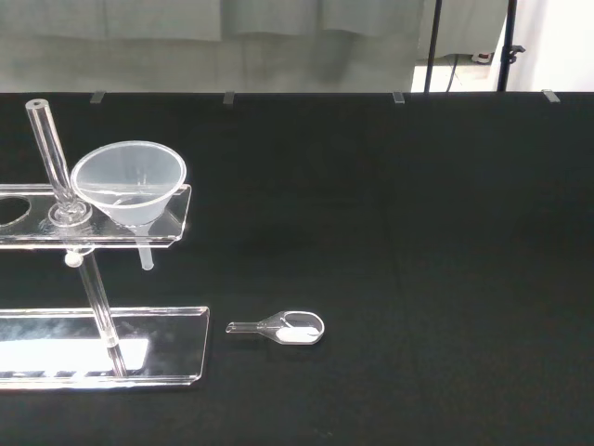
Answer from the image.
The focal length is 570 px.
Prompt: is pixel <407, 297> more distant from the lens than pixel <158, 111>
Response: no

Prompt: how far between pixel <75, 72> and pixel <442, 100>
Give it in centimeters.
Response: 69.8 cm

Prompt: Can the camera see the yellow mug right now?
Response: no

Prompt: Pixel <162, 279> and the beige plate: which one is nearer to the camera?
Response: not visible

